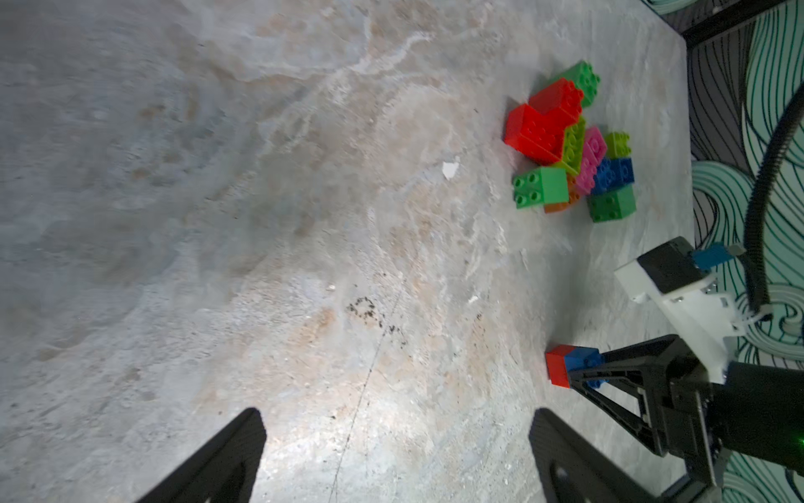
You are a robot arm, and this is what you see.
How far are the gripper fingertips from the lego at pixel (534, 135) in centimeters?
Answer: About 28.1 cm from the lego at pixel (534, 135).
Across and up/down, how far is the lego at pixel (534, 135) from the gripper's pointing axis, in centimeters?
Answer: It's 13.7 cm right and 6.3 cm up.
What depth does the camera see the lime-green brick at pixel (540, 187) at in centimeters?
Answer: Close to 27.0 cm.
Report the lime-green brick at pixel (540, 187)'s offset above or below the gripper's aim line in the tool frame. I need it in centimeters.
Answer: Offset is 2.1 cm up.
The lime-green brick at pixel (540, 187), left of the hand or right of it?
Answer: Right for the lime-green brick at pixel (540, 187).
